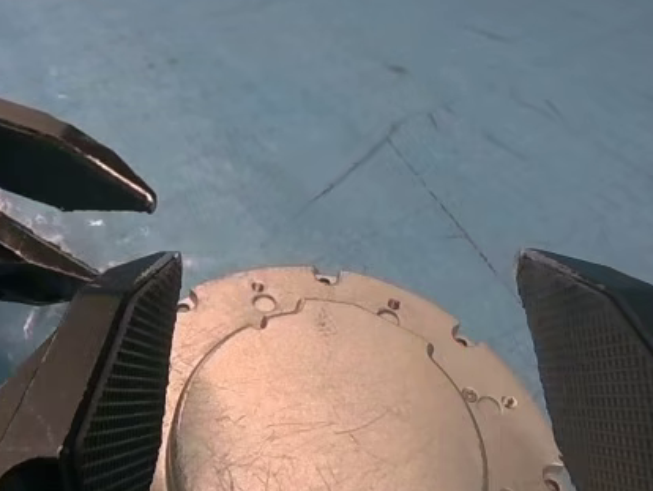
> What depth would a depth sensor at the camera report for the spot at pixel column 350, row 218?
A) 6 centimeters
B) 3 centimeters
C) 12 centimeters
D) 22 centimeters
D
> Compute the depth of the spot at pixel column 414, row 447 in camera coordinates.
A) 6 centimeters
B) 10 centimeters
B
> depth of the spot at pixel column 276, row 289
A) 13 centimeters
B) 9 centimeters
A
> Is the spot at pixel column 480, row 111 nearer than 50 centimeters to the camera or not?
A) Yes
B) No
A
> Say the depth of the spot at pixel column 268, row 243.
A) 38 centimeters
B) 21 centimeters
B
